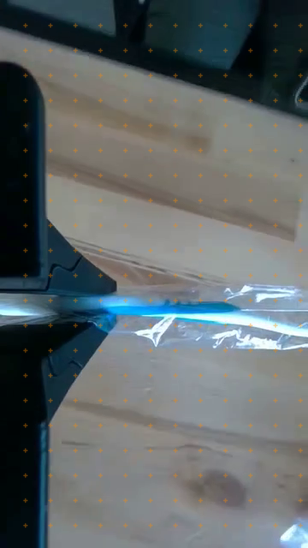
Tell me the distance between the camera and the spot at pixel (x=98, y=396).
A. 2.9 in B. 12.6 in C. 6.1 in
C
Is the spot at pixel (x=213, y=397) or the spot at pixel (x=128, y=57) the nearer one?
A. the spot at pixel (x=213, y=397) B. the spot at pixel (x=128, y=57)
A
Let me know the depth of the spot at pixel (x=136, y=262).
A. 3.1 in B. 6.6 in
B
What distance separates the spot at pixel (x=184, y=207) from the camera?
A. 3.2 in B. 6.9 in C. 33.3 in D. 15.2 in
B
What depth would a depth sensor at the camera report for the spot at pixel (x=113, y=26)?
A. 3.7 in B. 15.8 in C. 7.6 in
C
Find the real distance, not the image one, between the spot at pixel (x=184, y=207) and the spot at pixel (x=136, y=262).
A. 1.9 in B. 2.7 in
A
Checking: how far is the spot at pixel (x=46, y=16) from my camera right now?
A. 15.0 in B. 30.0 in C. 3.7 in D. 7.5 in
D
